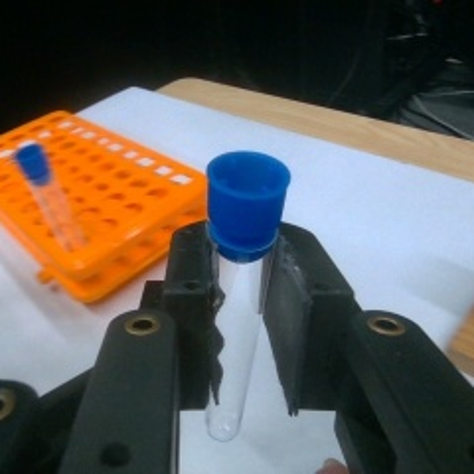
Tell me the distance between the camera and the blue cap at column 247, row 174. Answer in metres.
0.078 meters.

The blue cap at column 247, row 174 less wide than 0.03 meters?
Yes.

How far is the blue-capped tube at column 48, row 192 from where the picture was taken (metres)?
0.241 meters.

What is the longest dimension of the blue cap at column 247, row 174 (metres)?
0.020 meters.

Find the distance between the orange rack and the camera. Answer in metres.
0.313 meters.

